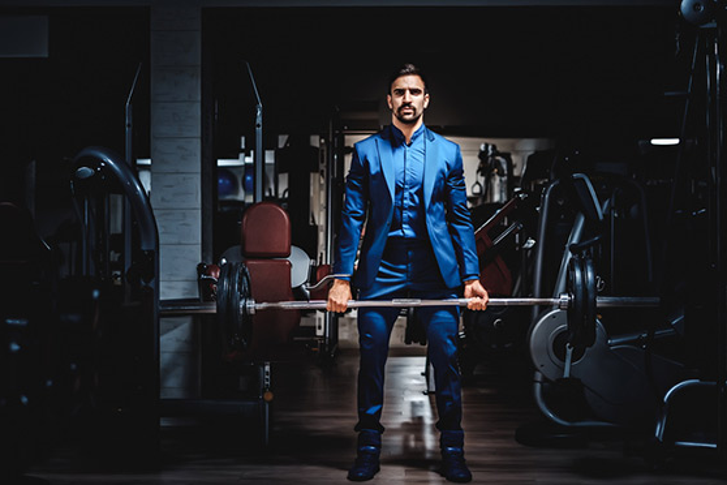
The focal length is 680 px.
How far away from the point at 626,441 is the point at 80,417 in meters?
2.50

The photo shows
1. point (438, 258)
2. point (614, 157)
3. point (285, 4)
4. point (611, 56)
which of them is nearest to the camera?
point (438, 258)

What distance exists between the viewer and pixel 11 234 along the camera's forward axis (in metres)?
3.71

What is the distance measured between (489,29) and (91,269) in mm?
3832

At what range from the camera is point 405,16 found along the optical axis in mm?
4025

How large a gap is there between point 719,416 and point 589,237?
112cm

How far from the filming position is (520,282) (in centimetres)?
506

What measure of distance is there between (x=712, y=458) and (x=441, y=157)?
167cm

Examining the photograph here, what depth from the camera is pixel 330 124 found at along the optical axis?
5.96m

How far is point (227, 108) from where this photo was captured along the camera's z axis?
241 inches

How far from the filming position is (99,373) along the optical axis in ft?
6.33

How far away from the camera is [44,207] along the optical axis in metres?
8.18

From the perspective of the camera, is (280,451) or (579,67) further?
(579,67)

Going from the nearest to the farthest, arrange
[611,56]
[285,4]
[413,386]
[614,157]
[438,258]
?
[438,258] → [285,4] → [413,386] → [611,56] → [614,157]

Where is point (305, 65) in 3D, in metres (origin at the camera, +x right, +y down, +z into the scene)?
(-0.56, -1.70, 6.49)

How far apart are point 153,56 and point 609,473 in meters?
3.18

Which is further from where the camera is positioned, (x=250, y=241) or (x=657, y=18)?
(x=657, y=18)

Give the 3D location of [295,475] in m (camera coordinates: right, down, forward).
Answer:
(-0.29, 0.97, 2.83)

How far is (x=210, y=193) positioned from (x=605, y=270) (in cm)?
246

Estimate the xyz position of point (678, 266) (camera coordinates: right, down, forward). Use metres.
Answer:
(1.59, 0.12, 3.41)

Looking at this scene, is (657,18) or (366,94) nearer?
(657,18)

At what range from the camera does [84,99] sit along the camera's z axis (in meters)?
6.91

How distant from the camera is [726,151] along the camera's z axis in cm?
270
